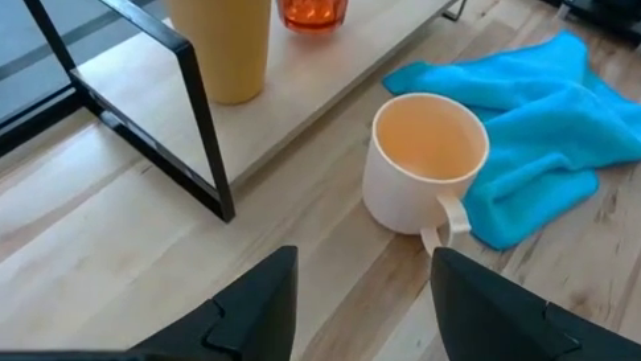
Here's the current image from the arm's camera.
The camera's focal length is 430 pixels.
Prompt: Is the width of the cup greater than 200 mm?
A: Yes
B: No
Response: B: No

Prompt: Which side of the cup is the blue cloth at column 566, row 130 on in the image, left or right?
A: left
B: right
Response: B: right

